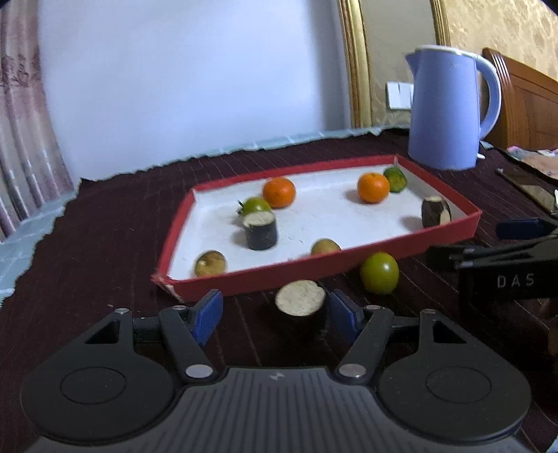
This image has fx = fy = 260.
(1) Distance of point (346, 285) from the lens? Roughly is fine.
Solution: approx. 21 centimetres
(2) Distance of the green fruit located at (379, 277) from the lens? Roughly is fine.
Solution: approx. 18 centimetres
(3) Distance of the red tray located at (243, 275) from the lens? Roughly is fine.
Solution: approx. 20 centimetres
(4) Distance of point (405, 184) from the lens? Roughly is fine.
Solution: approx. 32 centimetres
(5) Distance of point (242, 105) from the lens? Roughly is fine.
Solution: approx. 83 centimetres
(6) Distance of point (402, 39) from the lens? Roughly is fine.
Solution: approx. 61 centimetres
